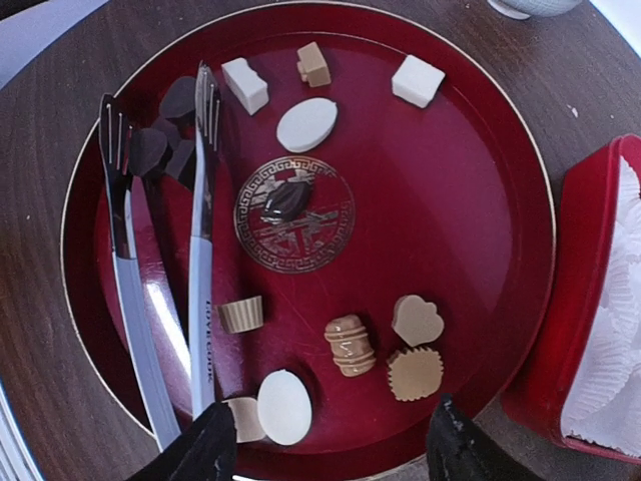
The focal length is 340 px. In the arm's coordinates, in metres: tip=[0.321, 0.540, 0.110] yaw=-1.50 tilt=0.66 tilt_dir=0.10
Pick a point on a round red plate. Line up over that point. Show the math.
Round red plate: at (446, 179)
Where the gripper would land: (334, 376)
Gap right in the picture ≈ 0.069 m
Gap up in the picture ≈ 0.111 m
Picture right, in the arm's axes = (cos(yaw), sin(yaw)) = (cos(-1.50), sin(-1.50)) = (0.071, -0.997)
Picture up, in the arm's axes = (-sin(yaw), cos(yaw)) = (0.997, 0.071)
Move = gap right × picture right + gap up × picture up = 0.069 × (0.071, -0.997) + 0.111 × (0.997, 0.071) = (0.116, -0.061) m
Goal = tip + move = (0.321, 0.540) + (0.116, -0.061) = (0.437, 0.479) m
Length of the move = √(0.116² + (-0.061)²) = 0.131 m
Lined up already (within 0.02 m)? 0.131 ≥ 0.02, so no
